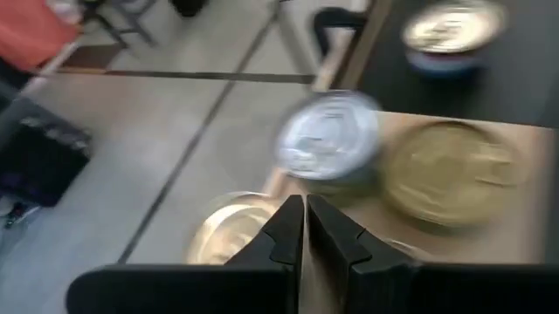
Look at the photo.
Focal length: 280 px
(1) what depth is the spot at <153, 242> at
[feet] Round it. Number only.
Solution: 5
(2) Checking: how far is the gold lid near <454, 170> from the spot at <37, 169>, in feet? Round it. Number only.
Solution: 9
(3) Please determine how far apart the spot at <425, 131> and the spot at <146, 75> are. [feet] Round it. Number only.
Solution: 10
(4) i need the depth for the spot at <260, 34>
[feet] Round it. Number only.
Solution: 7
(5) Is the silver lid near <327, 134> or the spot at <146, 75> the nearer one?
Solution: silver lid near <327, 134>
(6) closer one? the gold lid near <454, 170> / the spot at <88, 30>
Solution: gold lid near <454, 170>
